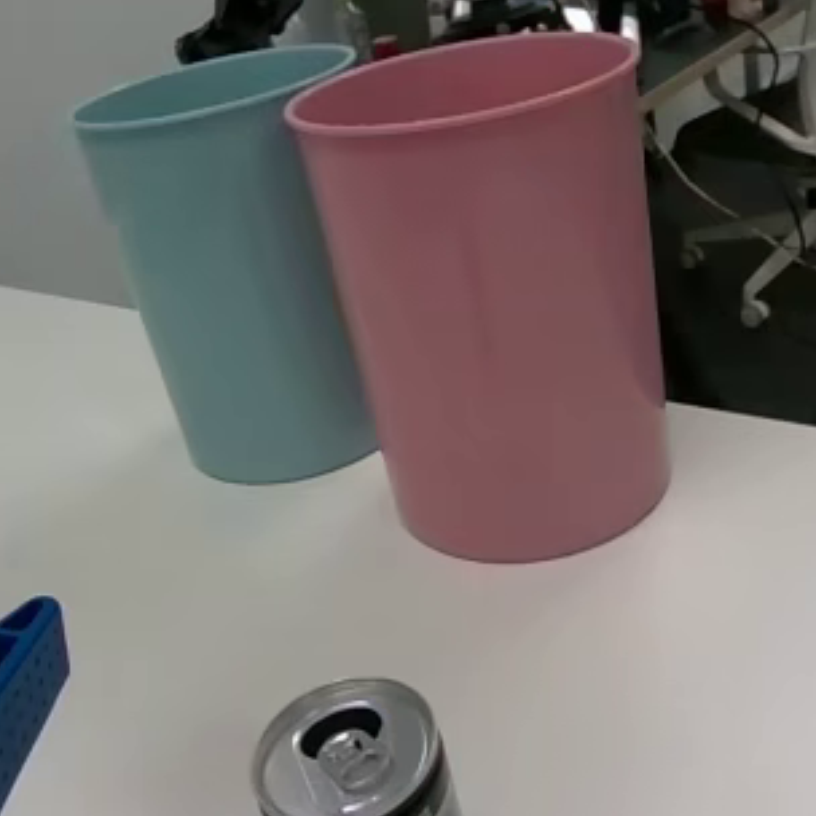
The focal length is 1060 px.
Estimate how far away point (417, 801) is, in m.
0.272
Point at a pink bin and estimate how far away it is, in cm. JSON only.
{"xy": [495, 272], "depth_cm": 44.2}
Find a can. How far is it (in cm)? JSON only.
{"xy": [366, 814], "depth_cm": 26.6}
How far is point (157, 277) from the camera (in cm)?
57.2
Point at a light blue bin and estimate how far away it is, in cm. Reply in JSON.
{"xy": [221, 248], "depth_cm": 55.4}
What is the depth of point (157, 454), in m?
0.673
